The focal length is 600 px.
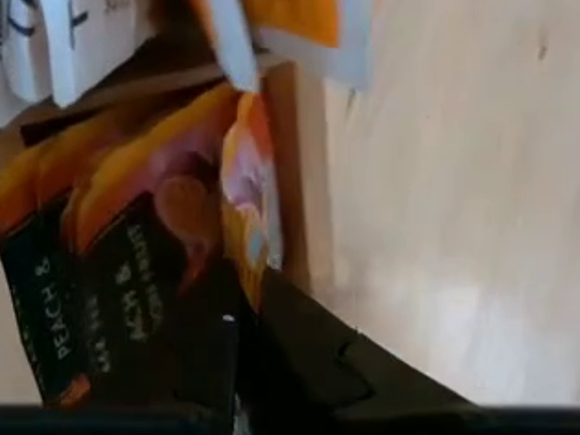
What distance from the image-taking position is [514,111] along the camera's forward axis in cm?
26.0

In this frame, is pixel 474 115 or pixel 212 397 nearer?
pixel 212 397

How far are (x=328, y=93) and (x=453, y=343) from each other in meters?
0.144

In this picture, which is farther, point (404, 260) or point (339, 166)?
point (404, 260)

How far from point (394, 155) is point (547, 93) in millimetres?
80

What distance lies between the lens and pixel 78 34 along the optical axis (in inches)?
3.51

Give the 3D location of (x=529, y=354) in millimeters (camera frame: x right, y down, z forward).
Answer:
(117, 68, 328)

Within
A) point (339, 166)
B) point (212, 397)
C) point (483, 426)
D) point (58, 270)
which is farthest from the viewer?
point (339, 166)

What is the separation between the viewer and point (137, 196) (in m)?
0.111

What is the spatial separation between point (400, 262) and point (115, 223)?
0.166 metres

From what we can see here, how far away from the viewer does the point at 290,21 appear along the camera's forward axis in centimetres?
11.0

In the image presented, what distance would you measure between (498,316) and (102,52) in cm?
25.3

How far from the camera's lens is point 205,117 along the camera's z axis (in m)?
0.116

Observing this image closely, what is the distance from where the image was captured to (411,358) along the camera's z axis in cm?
28.1

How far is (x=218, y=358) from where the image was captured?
0.224 feet

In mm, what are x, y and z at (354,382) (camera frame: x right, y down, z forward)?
(6, 17, 65)

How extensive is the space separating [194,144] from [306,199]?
0.137 ft

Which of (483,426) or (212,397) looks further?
(212,397)

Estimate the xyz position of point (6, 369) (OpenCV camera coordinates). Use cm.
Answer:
(-8.9, 4.8, 17.9)

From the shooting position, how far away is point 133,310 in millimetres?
112

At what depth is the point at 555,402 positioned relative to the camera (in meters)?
0.358

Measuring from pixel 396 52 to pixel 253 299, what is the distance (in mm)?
153

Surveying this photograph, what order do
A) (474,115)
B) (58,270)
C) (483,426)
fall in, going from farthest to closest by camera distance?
(474,115), (58,270), (483,426)
